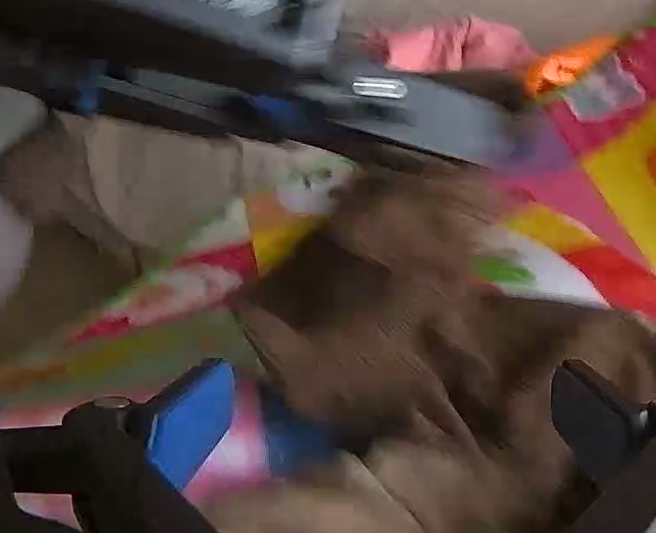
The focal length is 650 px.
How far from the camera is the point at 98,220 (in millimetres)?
1092

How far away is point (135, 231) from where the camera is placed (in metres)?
1.051

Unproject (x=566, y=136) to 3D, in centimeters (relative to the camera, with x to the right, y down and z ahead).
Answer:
(27.7, -15.0, 71.1)

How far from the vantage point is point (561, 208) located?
0.641m

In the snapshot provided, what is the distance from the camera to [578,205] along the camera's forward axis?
0.637 metres

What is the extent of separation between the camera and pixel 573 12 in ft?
3.449

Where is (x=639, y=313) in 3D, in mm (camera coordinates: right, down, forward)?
(164, 27, 317)

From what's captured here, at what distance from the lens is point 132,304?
1.859 feet

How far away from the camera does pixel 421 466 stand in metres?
0.225

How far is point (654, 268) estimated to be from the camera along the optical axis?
0.557 m

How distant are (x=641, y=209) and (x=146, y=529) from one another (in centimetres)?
64.2

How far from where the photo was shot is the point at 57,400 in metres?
0.301

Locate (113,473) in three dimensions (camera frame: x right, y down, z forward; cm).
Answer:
(-2.7, 2.6, 7.5)
